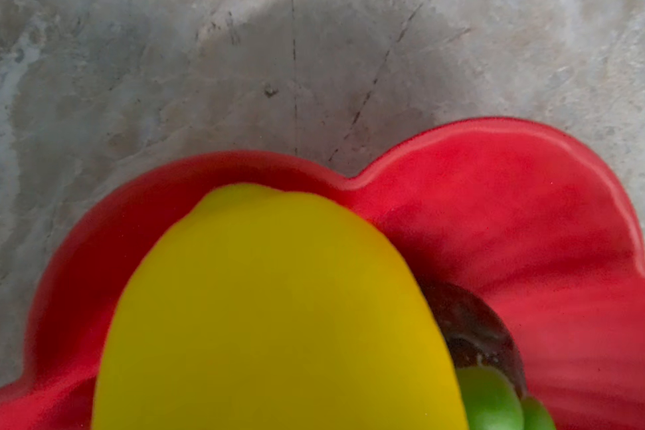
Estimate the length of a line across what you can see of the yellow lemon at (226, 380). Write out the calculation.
Actual span: about 5.6 cm
Opposite edges: (97, 380), (457, 380)
Apparent span = 457 - 97 = 360 px
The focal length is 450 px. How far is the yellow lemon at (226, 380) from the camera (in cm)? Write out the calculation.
Distance = focal length * actual span / apparent span = 450 * 5.6 / 360 = 7.0 cm
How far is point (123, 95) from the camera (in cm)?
14.2
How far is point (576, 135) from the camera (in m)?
0.17
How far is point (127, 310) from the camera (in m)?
0.07
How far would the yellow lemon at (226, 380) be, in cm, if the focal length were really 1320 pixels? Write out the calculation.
Distance = focal length * actual span / apparent span = 1320 * 5.6 / 360 = 20.5 cm
